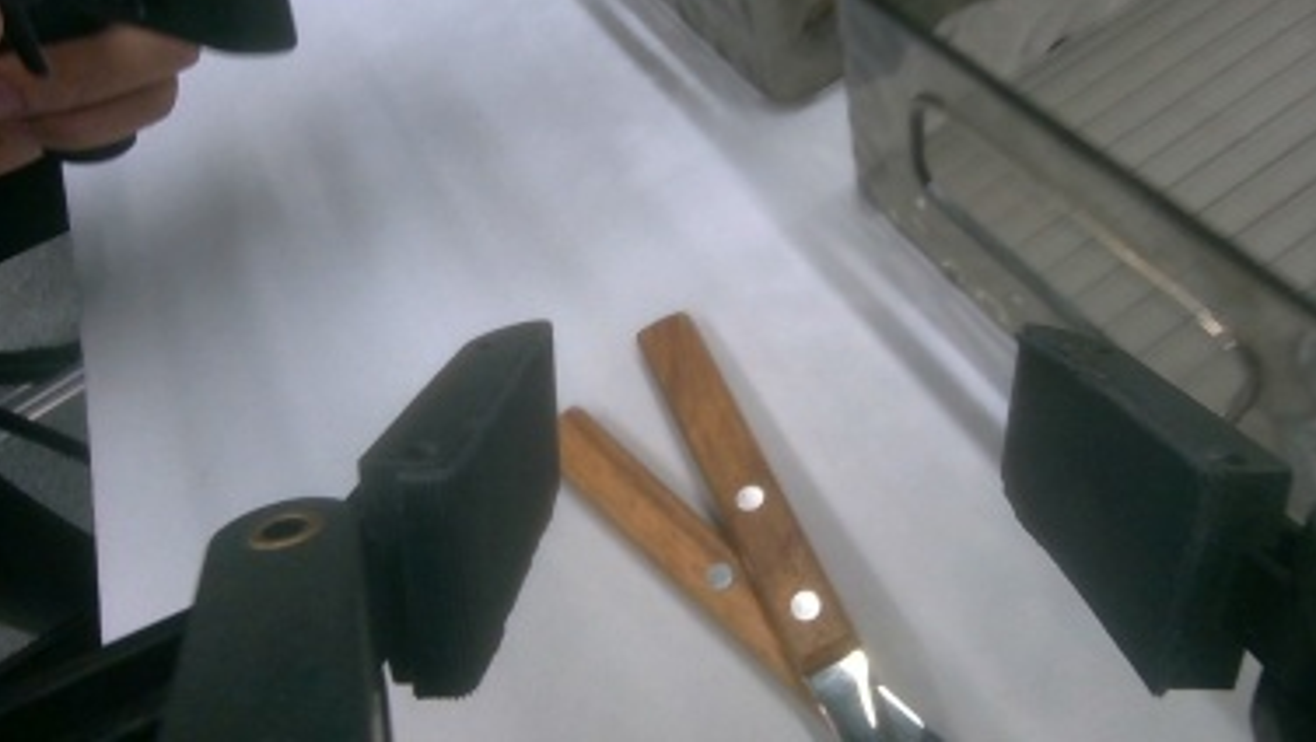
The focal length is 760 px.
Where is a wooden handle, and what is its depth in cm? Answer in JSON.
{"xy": [792, 589], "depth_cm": 15.3}
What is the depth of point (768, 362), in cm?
20.3
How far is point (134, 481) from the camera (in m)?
0.228
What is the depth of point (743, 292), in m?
0.217
